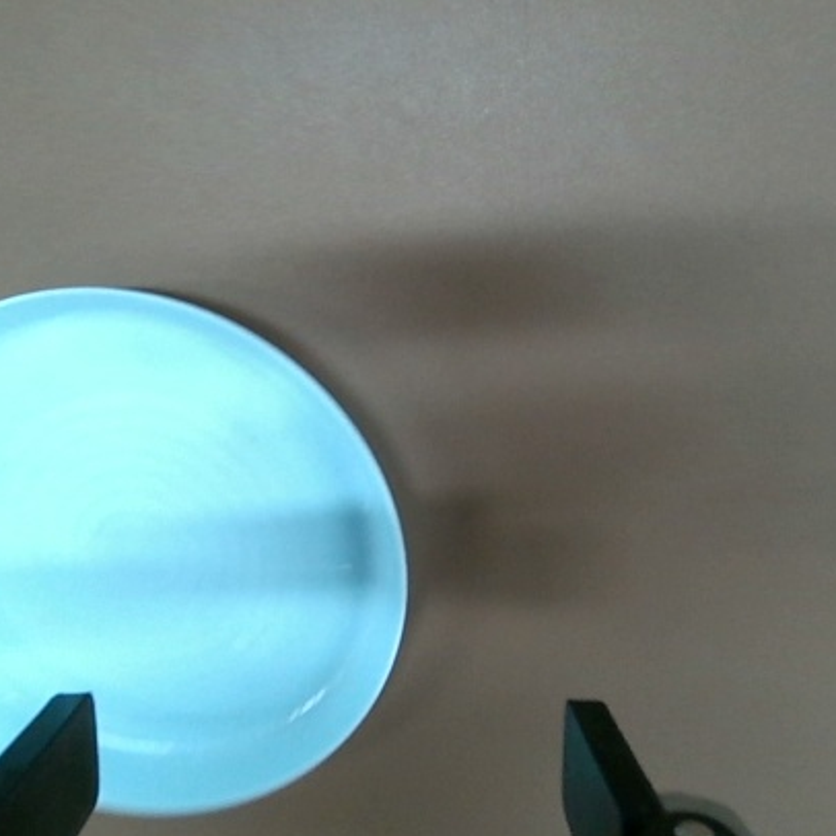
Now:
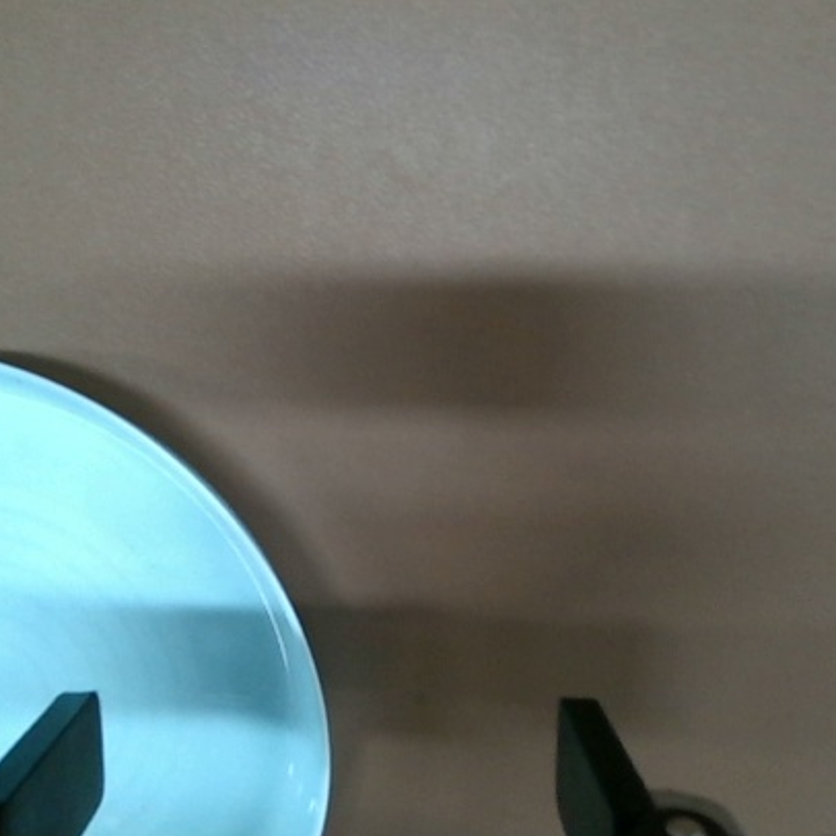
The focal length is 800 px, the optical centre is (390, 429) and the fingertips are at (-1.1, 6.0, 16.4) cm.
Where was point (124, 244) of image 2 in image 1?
[208, 196]
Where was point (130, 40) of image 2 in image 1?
[195, 40]
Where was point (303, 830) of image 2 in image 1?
[384, 661]
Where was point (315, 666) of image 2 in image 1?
[403, 542]
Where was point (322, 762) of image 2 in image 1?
[398, 614]
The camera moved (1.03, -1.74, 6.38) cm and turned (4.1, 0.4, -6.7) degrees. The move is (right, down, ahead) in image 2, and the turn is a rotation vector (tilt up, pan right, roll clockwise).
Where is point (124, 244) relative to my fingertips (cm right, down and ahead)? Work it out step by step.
Match in image 1: (208, 196)
Lens distortion: small
Without the rotation = (208, 196) rotated by (-4.1, -0.4, 6.7) degrees = (230, 237)
Disparity in x = 230 − 124 = 106 px
Pixels from centre = 230 − 390 = -160 px
Depth = (focal length × move right − pixels from centre × move ahead) / disparity = (800 × 1.03 − (-160) × 6.38) / 106 = (824 − (-1020.8)) / 106 = 1844.8 / 106 = 17.4 cm
Right of the camera = (x − centre x) × depth / focal length = (124 − 390) × 17.4 / 800 = -5.8 cm
Down from the camera = (y − centre y) × depth / focal length = (244 − 429) × 17.4 / 800 = -4.0 cm
From the fingertips = (right, down, depth) − fingertips = (-5.8, -4.0, 17.4) − (-1.1, 6.0, 16.4) = (-4.7, -10.0, 1.0) cm
Would closing now pinch that exact spot? no
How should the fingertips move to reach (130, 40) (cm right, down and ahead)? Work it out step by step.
Match in image 1: (195, 40)
Lens distortion: small
Without the rotation = (195, 40) rotated by (-4.1, -0.4, 6.7) degrees = (237, 88)
Disparity in x = 237 − 130 = 107 px
Pixels from centre = 237 − 390 = -153 px
Depth = (focal length × move right − pixels from centre × move ahead) / disparity = (800 × 1.03 − (-153) × 6.38) / 107 = (824 − (-976.14)) / 107 = 1800.14 / 107 = 16.8 cm
Right of the camera = (x − centre x) × depth / focal length = (130 − 390) × 16.8 / 800 = -5.5 cm
Down from the camera = (y − centre y) × depth / focal length = (40 − 429) × 16.8 / 800 = -8.2 cm
From the fingertips = (right, down, depth) − fingertips = (-5.5, -8.2, 16.8) − (-1.1, 6.0, 16.4) = (-4.4, -14.2, 0.4) cm
Would closing now pinch that exact spot? no
